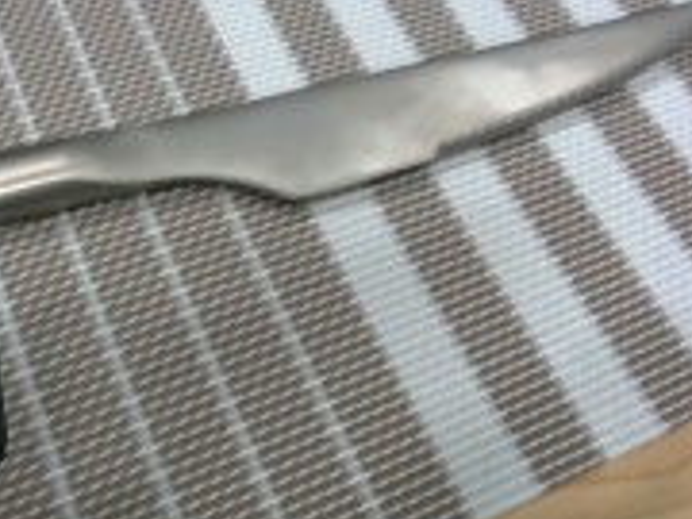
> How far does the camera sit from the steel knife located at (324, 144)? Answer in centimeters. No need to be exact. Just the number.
14
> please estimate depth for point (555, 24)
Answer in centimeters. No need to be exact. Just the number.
17
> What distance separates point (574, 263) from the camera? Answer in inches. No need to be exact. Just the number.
6
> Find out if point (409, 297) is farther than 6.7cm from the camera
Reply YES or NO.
YES
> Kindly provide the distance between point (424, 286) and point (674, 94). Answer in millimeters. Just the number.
68
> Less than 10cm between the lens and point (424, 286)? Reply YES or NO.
NO
